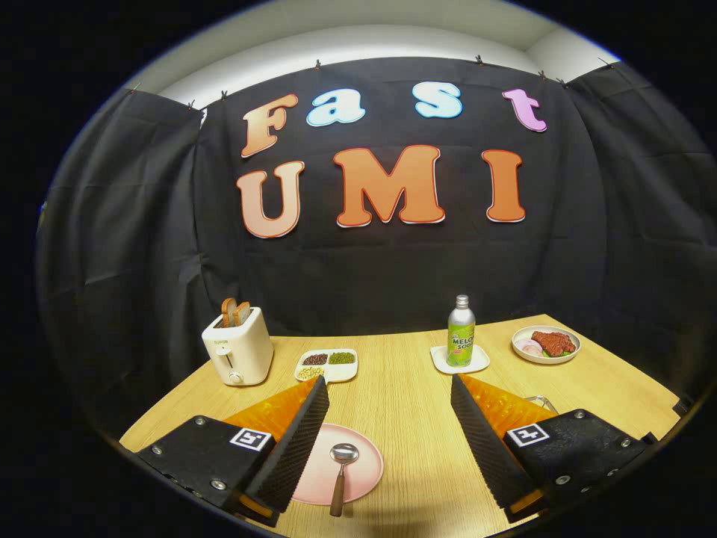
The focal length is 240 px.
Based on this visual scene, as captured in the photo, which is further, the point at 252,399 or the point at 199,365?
the point at 199,365

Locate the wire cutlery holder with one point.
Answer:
(544, 403)

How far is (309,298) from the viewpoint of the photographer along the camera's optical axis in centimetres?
89.1

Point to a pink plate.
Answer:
(364, 471)

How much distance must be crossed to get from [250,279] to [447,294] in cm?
75.5

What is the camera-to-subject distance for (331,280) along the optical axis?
85.8 cm

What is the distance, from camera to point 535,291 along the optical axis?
2.365ft

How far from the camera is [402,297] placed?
2.688ft

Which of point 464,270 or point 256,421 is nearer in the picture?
point 256,421

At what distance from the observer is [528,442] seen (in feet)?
0.151

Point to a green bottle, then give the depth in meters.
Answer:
(461, 332), 0.471 meters

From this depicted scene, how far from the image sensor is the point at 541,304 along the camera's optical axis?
0.722 m

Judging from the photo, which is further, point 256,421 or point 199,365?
point 199,365

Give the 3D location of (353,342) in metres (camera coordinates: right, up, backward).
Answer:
(-0.019, -0.258, -0.722)

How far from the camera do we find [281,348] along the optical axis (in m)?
0.716

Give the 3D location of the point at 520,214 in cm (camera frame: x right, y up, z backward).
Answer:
(54.0, 22.1, -68.2)

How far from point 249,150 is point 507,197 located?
38.73 inches

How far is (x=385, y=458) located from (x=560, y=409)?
32.5 centimetres

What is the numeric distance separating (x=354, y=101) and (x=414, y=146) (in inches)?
12.36

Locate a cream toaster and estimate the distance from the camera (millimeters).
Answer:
(237, 350), 471 millimeters

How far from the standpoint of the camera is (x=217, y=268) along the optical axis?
92.5 centimetres
